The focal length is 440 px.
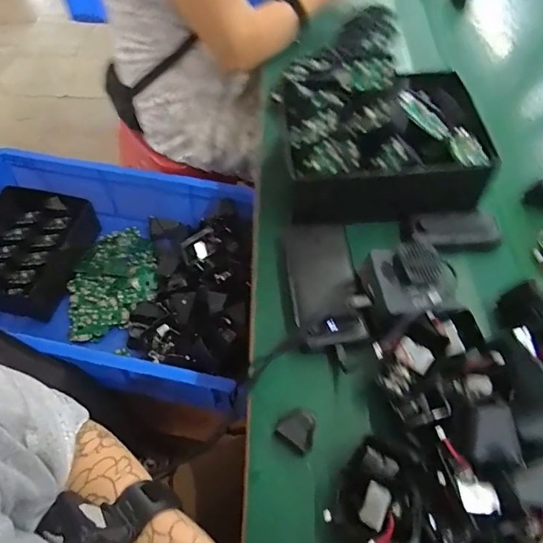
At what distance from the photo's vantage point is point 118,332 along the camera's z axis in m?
0.805

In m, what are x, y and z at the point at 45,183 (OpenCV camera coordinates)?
(-0.461, -0.178, 0.888)

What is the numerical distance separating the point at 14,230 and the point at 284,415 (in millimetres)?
761

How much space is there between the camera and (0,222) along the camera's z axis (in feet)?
2.948

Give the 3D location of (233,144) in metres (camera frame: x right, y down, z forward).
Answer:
(-0.081, -0.270, 0.944)

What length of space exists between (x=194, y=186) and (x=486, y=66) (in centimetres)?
72.1

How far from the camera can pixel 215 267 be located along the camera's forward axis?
2.455 feet

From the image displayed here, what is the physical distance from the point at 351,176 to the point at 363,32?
1.519 ft

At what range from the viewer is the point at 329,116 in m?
0.518

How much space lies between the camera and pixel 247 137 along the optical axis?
932 mm

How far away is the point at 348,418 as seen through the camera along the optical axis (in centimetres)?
42.2

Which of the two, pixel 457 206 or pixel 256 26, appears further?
pixel 256 26

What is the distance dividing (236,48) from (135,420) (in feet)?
2.223

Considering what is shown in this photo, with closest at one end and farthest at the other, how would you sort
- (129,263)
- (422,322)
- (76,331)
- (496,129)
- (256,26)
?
1. (422,322)
2. (256,26)
3. (76,331)
4. (129,263)
5. (496,129)

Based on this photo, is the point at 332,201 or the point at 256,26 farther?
the point at 256,26

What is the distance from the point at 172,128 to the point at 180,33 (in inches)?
7.13

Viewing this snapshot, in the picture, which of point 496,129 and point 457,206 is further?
point 496,129

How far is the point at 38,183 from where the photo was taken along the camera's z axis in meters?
0.888

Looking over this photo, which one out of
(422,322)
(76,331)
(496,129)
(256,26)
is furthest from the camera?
(496,129)

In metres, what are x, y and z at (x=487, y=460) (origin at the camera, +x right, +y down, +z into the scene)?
(0.166, 0.145, 0.342)

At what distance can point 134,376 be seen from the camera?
73.1 cm

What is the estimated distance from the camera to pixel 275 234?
1.759 ft

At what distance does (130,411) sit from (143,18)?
0.707m
